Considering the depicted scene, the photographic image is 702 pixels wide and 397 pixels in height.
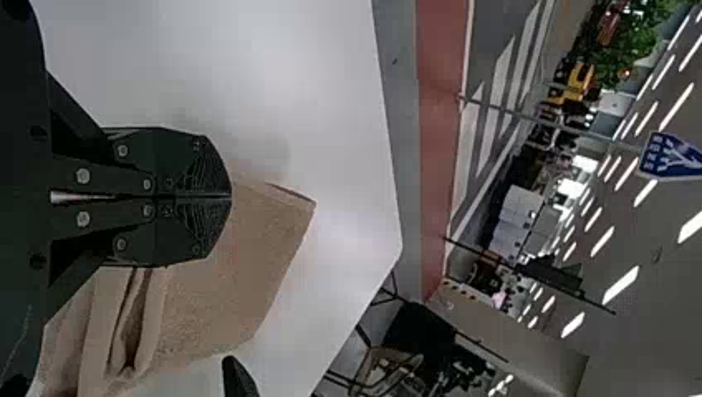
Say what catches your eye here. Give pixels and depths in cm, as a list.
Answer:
- towel [239, 280]: 33.2 cm

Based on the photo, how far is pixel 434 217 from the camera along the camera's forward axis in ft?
14.020

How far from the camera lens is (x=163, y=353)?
0.282 meters

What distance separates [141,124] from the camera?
0.822 ft

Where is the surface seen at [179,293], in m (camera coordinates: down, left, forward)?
(0.075, 0.133, 0.276)

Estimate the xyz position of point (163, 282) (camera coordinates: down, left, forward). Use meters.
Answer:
(0.060, 0.133, 0.253)

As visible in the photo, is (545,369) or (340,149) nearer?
(340,149)

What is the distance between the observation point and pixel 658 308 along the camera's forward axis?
3.798 metres

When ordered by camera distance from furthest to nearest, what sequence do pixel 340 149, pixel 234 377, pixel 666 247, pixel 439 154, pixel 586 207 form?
pixel 586 207 > pixel 666 247 > pixel 439 154 > pixel 340 149 > pixel 234 377

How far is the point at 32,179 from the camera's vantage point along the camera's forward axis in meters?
0.091

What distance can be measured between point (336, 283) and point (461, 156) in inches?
150.90

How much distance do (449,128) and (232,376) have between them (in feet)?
11.204

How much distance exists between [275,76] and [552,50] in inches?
291.67

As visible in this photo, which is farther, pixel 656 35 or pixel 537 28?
pixel 656 35

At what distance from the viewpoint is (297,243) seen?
15.04 inches

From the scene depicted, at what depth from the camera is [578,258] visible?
683.0cm

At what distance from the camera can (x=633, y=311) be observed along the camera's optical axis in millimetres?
4256

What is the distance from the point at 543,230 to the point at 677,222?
3.291 metres
